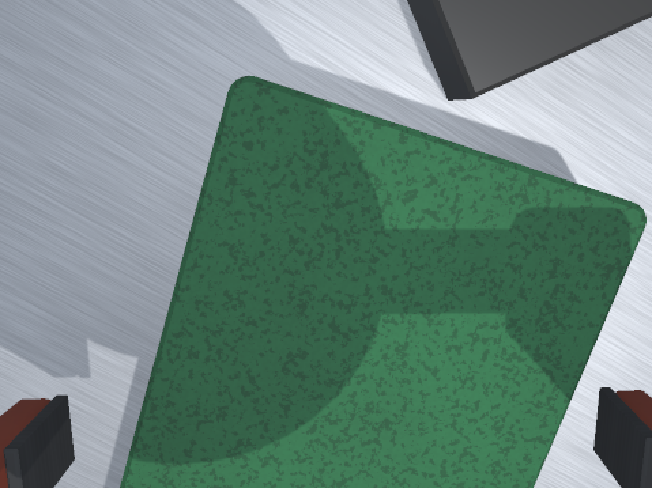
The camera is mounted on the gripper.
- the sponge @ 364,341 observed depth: 10.1 centimetres.
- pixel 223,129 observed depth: 9.4 centimetres.
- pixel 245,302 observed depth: 10.0 centimetres.
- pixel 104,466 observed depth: 13.9 centimetres.
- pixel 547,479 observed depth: 13.8 centimetres.
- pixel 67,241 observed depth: 12.7 centimetres.
